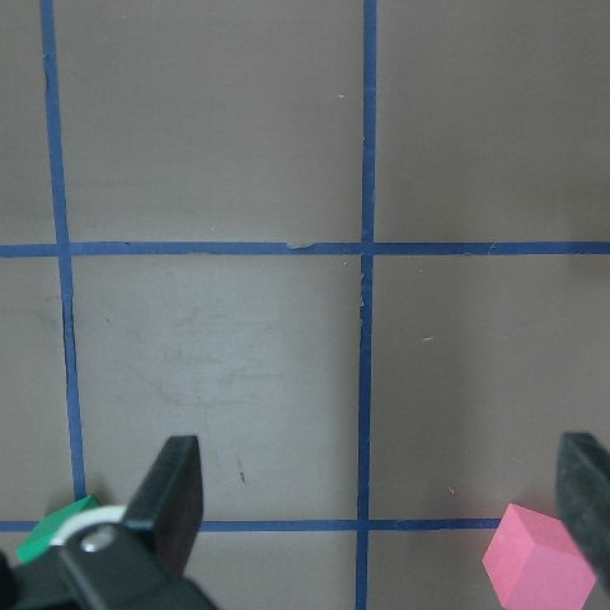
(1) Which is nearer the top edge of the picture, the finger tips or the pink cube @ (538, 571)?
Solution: The finger tips are closer to the top edge than the pink cube @ (538, 571).
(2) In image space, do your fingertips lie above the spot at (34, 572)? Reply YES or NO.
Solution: YES.
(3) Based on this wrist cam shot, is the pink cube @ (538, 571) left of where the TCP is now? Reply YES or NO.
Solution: NO.
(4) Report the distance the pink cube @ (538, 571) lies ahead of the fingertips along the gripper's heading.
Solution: Roughly 25.2 cm ahead of the tips.
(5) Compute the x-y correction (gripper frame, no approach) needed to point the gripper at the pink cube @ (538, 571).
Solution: Shift 13.6 cm to the right and 21.9 cm down.
